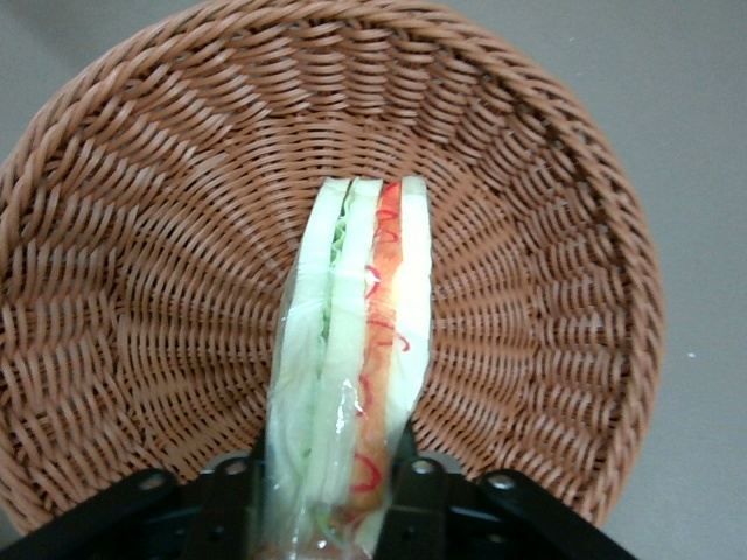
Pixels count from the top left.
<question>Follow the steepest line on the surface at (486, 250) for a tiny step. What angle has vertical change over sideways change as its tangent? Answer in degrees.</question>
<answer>5°</answer>
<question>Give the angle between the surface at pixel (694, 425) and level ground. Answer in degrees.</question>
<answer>0°</answer>
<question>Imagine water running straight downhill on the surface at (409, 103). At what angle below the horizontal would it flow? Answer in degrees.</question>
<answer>56°</answer>
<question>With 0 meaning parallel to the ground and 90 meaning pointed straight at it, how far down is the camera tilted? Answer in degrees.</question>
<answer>84°</answer>
